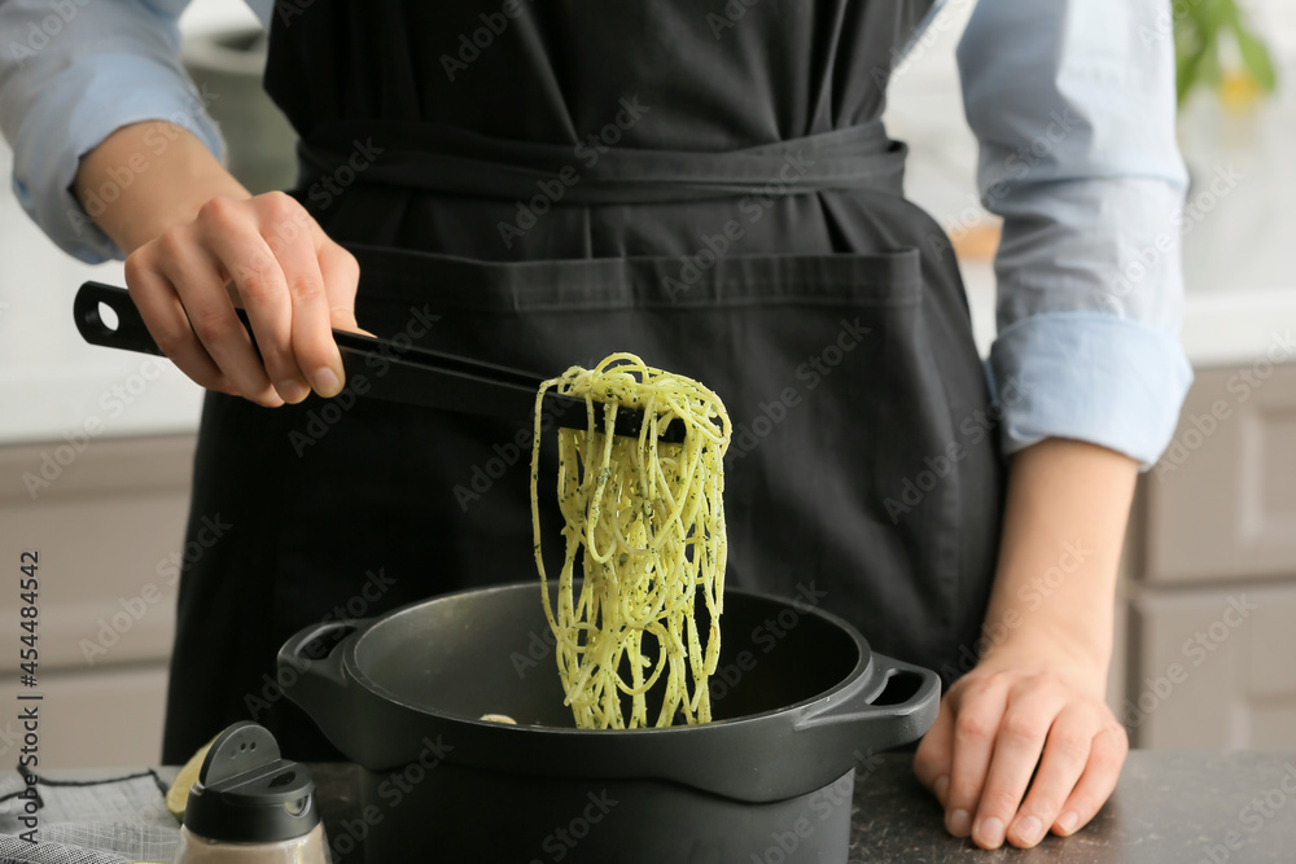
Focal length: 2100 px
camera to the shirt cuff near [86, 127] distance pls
104.2 centimeters
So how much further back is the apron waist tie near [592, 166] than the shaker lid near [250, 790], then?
27.3 centimeters
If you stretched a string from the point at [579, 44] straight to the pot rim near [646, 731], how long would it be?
39.6 centimeters
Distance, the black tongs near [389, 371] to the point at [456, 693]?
15.6 centimeters
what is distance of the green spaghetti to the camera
98.0 centimeters
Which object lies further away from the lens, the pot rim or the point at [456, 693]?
the point at [456, 693]
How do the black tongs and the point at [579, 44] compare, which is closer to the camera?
the black tongs
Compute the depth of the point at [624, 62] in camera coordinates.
103.3 centimeters
